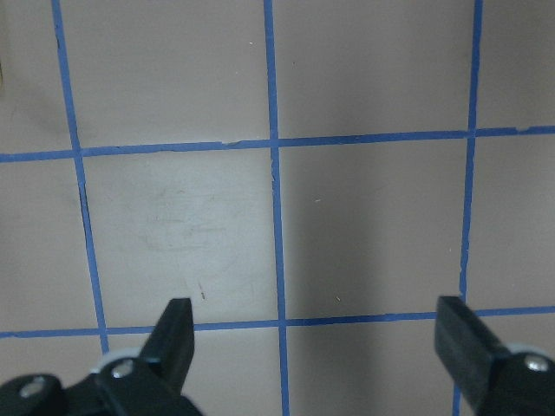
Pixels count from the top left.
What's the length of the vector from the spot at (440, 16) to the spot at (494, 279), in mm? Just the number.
333
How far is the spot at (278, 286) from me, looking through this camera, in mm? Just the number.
527
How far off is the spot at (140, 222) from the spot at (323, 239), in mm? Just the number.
231
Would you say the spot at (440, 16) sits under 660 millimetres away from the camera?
yep
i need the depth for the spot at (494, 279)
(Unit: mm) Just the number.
529
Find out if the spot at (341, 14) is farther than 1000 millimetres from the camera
nope
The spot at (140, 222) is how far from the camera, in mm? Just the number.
507
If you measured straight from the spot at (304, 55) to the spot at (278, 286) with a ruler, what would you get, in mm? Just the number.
287
